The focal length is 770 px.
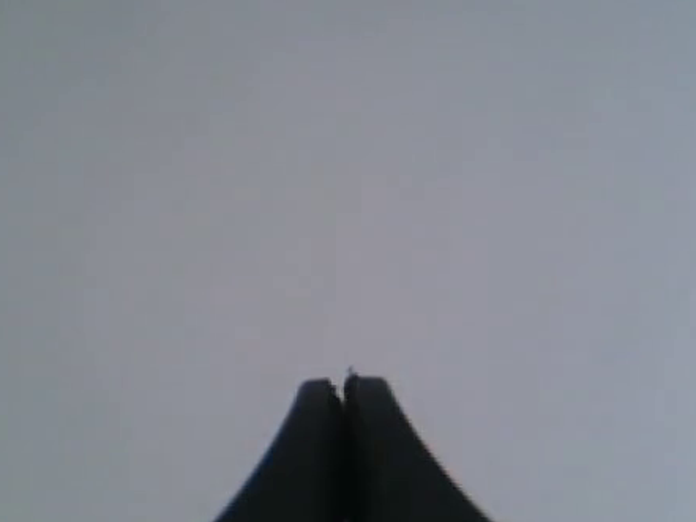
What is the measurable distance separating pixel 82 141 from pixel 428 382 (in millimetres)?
362

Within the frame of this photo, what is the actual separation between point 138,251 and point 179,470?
0.190 m

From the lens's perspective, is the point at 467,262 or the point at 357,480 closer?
the point at 357,480

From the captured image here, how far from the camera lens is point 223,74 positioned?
2.174ft

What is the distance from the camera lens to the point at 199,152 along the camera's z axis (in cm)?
66.4

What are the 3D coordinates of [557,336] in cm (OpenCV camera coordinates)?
(17.9, 6.4, 67.2)

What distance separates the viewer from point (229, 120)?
0.663m

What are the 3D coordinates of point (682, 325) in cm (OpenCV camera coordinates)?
(28.3, 5.4, 67.0)

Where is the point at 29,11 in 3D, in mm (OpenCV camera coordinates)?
(-274, -214, 659)

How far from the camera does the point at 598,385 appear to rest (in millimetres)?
673

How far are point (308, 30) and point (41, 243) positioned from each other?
0.293 metres

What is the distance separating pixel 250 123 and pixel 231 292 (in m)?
0.146

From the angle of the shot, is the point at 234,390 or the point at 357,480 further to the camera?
the point at 234,390

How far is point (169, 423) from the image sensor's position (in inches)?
26.37

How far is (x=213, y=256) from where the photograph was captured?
0.667m

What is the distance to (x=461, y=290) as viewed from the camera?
671 mm

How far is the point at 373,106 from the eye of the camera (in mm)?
662

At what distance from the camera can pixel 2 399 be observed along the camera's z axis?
0.665 meters

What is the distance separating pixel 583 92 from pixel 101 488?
0.528m

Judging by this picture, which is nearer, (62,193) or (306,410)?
(306,410)

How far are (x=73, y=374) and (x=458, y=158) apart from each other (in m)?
0.378
